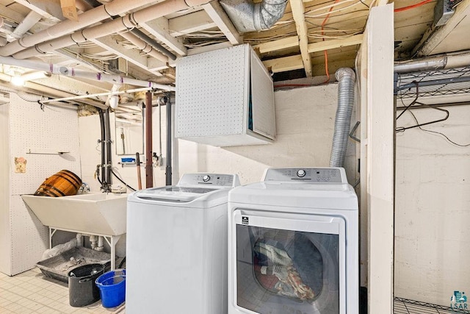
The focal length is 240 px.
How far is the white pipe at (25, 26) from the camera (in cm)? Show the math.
Endpoints: (13, 37), (37, 13)
Physical size ≈ 23.6 cm
Apparent size = √((37 − 13)² + (37 − 13)²) = 34 px
Depth = focal length × physical size ÷ apparent size = 240 × 23.6 ÷ 34 = 166.6 cm
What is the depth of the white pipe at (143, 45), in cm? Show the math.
Endpoints: (121, 32), (167, 62)
Physical size ≈ 43.7 cm
Apparent size = √((167 − 121)² + (62 − 32)²) = 55 px
Depth = focal length × physical size ÷ apparent size = 240 × 43.7 ÷ 55 = 190.7 cm
